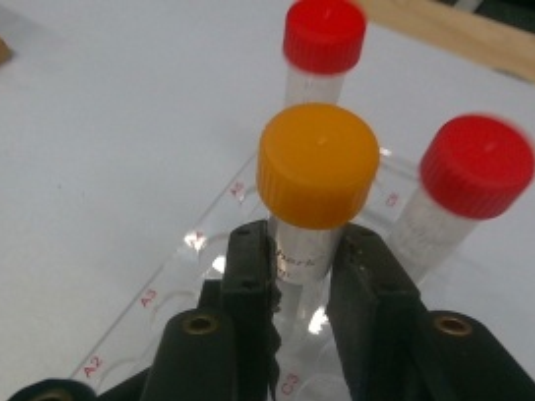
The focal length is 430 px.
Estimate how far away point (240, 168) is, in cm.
24.6
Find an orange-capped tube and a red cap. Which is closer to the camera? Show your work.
Orange-capped tube: at (319, 144), depth ~ 5.9 cm
Red cap: at (325, 22), depth ~ 10.6 cm
Depths: 5.9 < 10.6
Answer: orange-capped tube
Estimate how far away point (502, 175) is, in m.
0.08
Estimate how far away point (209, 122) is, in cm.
26.5
